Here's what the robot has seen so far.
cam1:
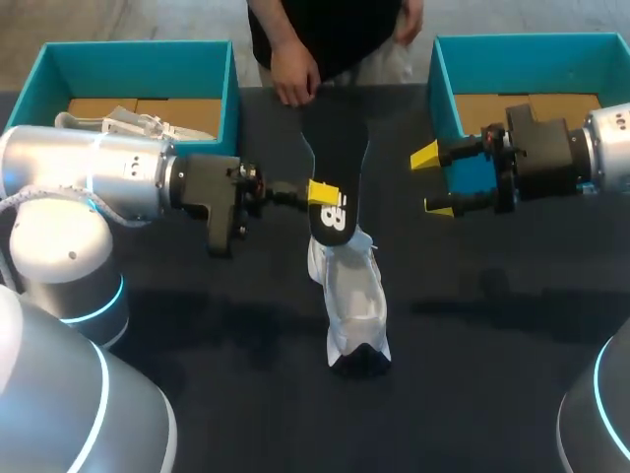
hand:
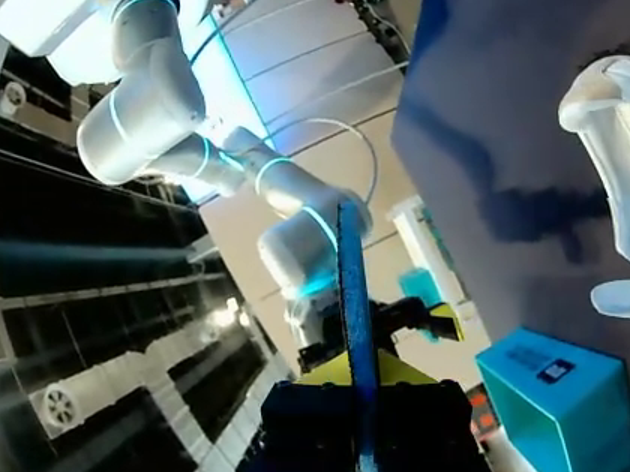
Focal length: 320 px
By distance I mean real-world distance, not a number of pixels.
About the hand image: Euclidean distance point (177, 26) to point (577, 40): 539 millimeters
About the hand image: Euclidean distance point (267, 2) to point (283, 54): 628 millimeters
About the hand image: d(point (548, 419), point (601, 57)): 809 millimeters
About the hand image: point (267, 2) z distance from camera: 2221 millimeters
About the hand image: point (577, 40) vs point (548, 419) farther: point (548, 419)
